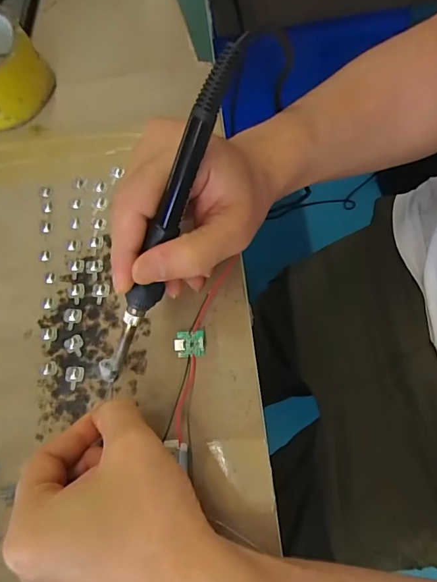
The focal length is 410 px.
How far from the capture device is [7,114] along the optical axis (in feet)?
1.171

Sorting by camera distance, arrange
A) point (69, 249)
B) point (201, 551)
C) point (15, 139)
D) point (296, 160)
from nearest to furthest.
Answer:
point (201, 551) → point (296, 160) → point (69, 249) → point (15, 139)

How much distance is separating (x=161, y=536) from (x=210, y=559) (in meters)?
0.026

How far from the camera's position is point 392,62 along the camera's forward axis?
308 millimetres

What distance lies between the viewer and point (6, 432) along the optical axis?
28.3cm

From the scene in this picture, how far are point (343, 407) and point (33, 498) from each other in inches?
12.42

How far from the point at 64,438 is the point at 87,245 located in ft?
0.483

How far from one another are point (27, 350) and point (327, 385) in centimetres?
29.8

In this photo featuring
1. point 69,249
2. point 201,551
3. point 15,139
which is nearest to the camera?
point 201,551

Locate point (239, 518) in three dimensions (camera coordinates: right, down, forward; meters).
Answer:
(0.014, 0.142, 0.246)

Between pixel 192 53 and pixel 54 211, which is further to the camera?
pixel 192 53

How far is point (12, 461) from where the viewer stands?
0.275 m

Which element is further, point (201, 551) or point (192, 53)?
point (192, 53)

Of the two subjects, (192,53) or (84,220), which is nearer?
(84,220)

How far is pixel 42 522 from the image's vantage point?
0.188 m

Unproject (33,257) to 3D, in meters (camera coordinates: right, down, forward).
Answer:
(-0.140, -0.024, 0.328)

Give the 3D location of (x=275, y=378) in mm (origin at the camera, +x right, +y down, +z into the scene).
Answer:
(85, 130, 588)

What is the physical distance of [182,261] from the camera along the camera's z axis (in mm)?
222

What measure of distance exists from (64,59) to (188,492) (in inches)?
14.78

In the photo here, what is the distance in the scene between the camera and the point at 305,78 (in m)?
1.093

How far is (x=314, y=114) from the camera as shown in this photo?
286mm

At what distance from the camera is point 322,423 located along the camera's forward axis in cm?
43.2
